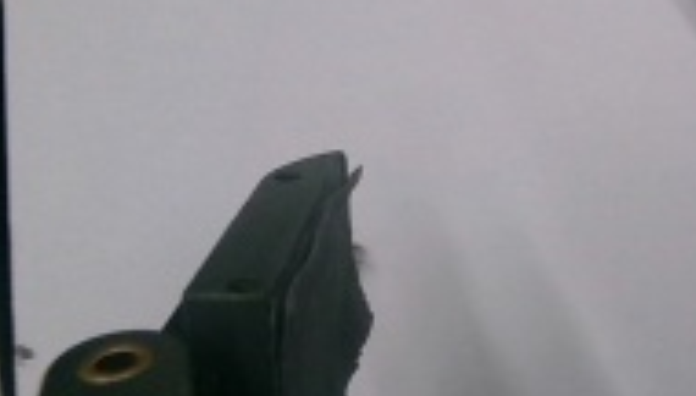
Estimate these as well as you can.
Query: How far does the camera sit from pixel (584, 284)? A rough figure will do. Say it as you would aloud.
Result: Five inches.
Query: What's the range from the camera to pixel (71, 97)? A rough figure will do. Say it as you would aloud.
Result: Seven inches.
Query: Is the camera more than 10 inches away from pixel (287, 141)? Yes or no?
Result: No.
Query: Camera-to-pixel (115, 306) range? A rough figure will do. Say it as you would aloud.
Result: Six inches.
Query: pixel (89, 291) further than 10 inches from cam
Yes or no?
Result: No.
Query: What depth would a depth sensor at the camera report for pixel (580, 309)? A rough figure will do. Say it as you would aloud.
Result: Five inches.
Query: Pixel (210, 181) is how far from the camera? A rough figure will do. Say it as you would aloud.
Result: Six inches.
Query: How far off is pixel (71, 97) from pixel (115, 306)? A rough figure will do. Say it as you would aloud.
Result: Two inches.
